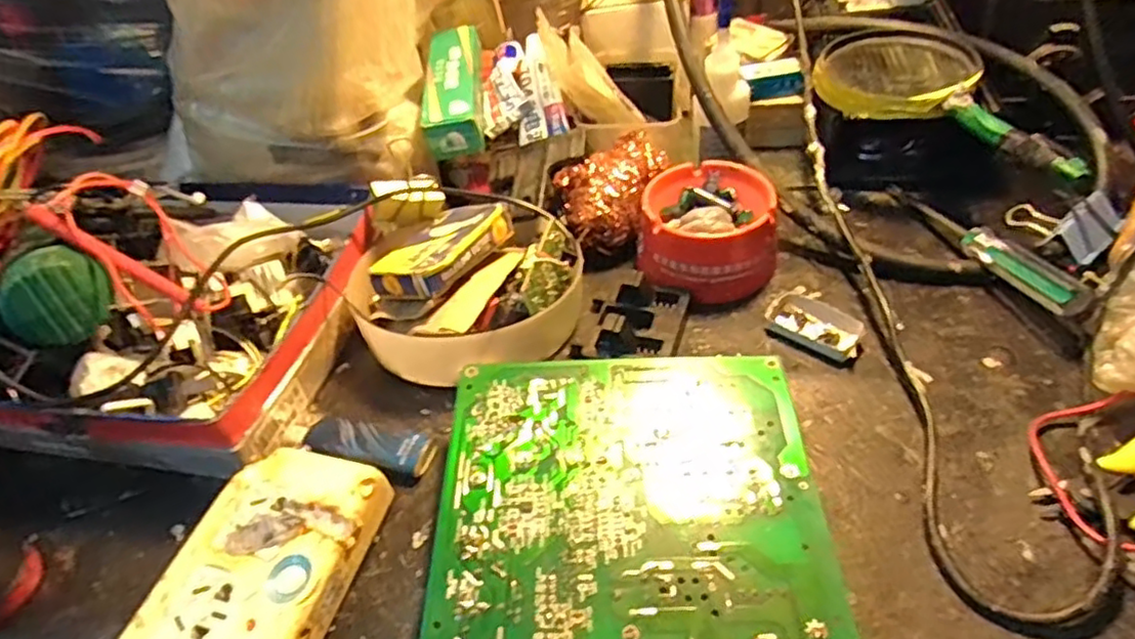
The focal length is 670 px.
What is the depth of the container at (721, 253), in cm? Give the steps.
Edges: (706, 159), (706, 305)
True span ≈ 9.0 cm
Span in the image = 305 - 159 = 146 px
Distance = focal length · true span / span in the image = 670 · 9.0 / 146 = 41.3 cm
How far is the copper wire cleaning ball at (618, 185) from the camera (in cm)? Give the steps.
Edges: (563, 217), (669, 160)
True span ≈ 7.9 cm
Span in the image = √((669 - 563)² + (217 - 160)²) = 120 px
Distance = focal length · true span / span in the image = 670 · 7.9 / 120 = 44.1 cm
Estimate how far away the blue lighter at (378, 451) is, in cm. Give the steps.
Edges: (308, 429), (432, 460)
True span ≈ 6.6 cm
Span in the image = √((432 - 308)² + (460 - 429)²) = 128 px
Distance = focal length · true span / span in the image = 670 · 6.6 / 128 = 34.5 cm
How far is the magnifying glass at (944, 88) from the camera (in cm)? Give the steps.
Edges: (810, 84), (1085, 161)
True span ≈ 17.3 cm
Span in the image = √((1085 - 810)² + (161 - 84)²) = 286 px
Distance = focal length · true span / span in the image = 670 · 17.3 / 286 = 40.5 cm
